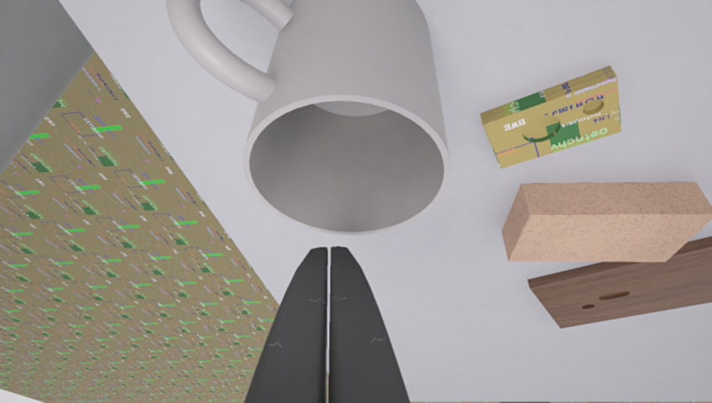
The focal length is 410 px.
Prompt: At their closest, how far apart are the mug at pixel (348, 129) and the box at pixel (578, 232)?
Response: roughly 0.11 m

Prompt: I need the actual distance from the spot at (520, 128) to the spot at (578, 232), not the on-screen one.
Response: roughly 0.09 m

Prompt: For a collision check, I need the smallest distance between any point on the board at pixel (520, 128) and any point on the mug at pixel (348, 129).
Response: roughly 0.04 m

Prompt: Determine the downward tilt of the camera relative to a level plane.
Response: roughly 38°

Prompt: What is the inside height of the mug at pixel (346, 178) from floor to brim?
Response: roughly 0.07 m

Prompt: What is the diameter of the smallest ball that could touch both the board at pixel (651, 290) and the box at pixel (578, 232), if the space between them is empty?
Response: roughly 0.03 m

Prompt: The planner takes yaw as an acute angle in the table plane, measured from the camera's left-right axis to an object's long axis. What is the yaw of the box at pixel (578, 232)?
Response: roughly 3°

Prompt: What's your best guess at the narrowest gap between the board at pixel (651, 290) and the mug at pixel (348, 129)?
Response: roughly 0.24 m

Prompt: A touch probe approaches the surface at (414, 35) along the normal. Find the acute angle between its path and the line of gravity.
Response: roughly 89°

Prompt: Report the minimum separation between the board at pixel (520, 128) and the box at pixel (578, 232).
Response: roughly 0.03 m

